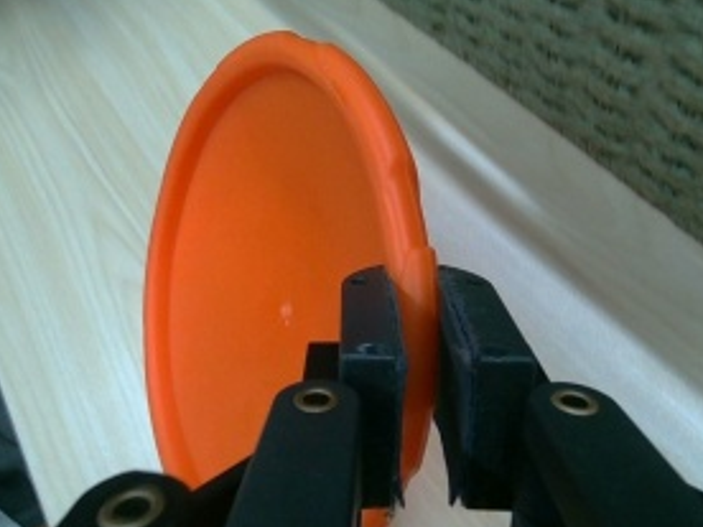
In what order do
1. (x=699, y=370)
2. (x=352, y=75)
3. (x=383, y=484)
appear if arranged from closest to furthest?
(x=383, y=484), (x=352, y=75), (x=699, y=370)

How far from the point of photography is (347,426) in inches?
2.58

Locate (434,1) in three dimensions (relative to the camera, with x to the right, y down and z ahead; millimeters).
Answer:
(37, -116, 244)

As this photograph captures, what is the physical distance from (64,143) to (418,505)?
0.836 ft

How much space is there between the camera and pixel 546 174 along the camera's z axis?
0.721 ft

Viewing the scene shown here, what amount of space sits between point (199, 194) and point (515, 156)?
12.7 cm

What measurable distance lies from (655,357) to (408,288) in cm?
12.9

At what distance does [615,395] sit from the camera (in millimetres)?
179

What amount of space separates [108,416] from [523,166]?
19.5 centimetres

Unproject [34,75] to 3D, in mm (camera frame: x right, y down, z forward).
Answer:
(-188, -112, 329)

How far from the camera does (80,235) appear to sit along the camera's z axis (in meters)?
0.265

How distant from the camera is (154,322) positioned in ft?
0.675

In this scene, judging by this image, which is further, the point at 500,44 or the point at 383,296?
the point at 500,44

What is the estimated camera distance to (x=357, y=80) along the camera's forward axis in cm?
11.6

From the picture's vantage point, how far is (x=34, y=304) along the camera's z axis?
10.00 inches

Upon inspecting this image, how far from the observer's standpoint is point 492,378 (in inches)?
2.90

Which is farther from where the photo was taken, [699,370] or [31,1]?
[31,1]
